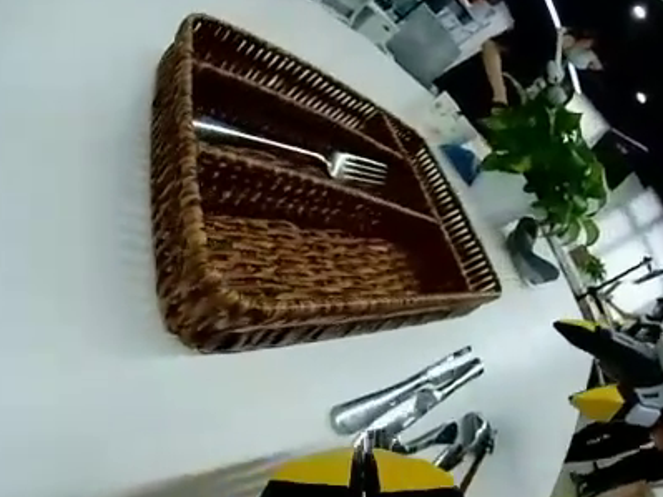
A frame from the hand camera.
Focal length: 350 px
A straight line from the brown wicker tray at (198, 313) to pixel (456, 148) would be 30.2 inches long.
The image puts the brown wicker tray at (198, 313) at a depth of 5.3 inches.
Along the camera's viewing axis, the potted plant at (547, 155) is 22.4 inches out.
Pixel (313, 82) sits 13.1 inches from the camera.
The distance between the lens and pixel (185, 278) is 5.2 inches.
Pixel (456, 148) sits 30.2 inches from the camera.
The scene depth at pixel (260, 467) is 5.5 inches.
